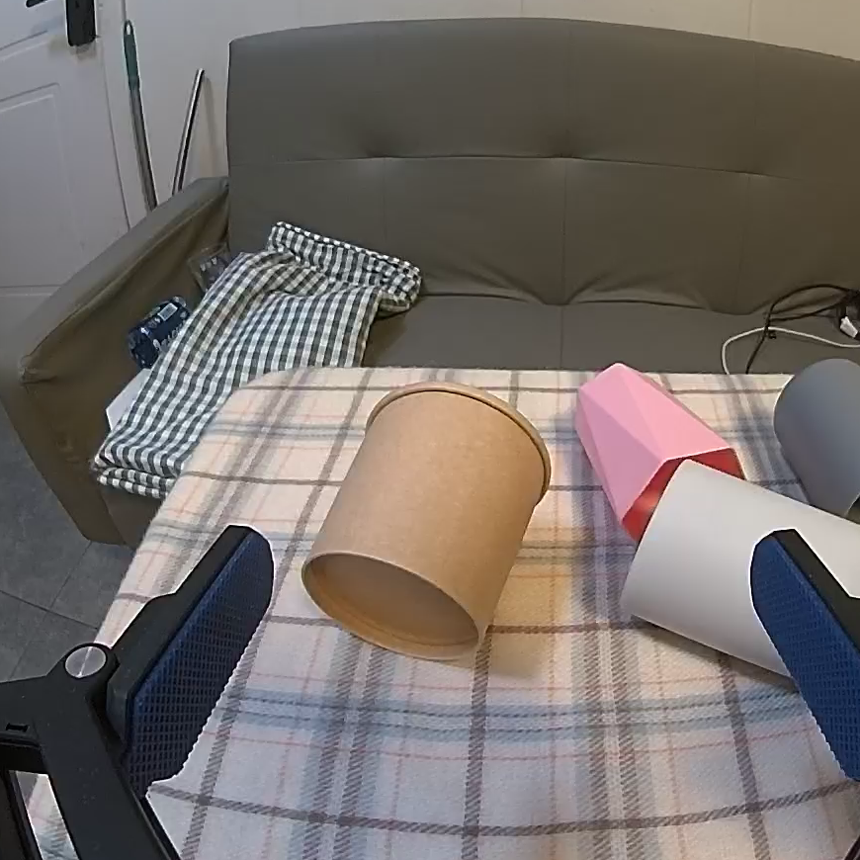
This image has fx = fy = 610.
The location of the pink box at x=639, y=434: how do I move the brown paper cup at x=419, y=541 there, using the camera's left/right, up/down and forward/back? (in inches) right by 3.6 / up by 1.1 / forward by 3.0
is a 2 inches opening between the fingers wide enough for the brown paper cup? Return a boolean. False
